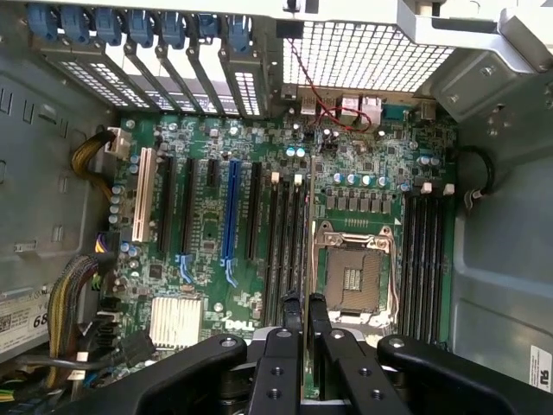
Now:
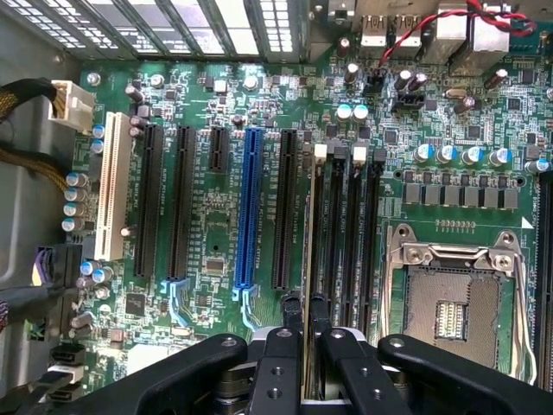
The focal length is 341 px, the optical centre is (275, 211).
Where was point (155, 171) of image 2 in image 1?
[171, 185]
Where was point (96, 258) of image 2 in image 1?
[133, 240]
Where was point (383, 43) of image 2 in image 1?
[313, 113]
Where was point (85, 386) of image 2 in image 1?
[120, 326]
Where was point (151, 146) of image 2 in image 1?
[170, 170]
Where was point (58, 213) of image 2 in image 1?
[104, 211]
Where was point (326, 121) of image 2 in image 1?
[280, 157]
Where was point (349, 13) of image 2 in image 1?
[293, 96]
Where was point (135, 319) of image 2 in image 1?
[155, 281]
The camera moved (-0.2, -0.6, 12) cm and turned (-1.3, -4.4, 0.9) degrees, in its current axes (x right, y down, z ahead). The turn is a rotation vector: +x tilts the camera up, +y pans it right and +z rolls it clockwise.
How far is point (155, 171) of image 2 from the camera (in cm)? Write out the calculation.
Match in image 1: (171, 185)
Lens distortion: small
Without the rotation = (171, 185) rotated by (1.3, 4.4, -0.9) degrees = (198, 179)
Shift in x = 198 - 155 = 43 px
Pixels from centre = 198 - 275 = -77 px
Depth = (focal length × move right - pixels from centre × move ahead) / shift = (341 × (-0.2) - (-77) × 12) / 43 = (-68.2 - (-924)) / 43 = 855.8 / 43 = 19.9 cm
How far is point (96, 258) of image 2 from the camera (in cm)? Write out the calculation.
Match in image 1: (133, 240)
Lens distortion: small
Without the rotation = (133, 240) rotated by (1.3, 4.4, -0.9) degrees = (163, 233)
Shift in x = 163 - 96 = 67 px
Pixels from centre = 163 - 275 = -112 px
Depth = (focal length × move right - pixels from centre × move ahead) / shift = (341 × (-0.2) - (-112) × 12) / 67 = (-68.2 - (-1344)) / 67 = 1275.8 / 67 = 19.0 cm
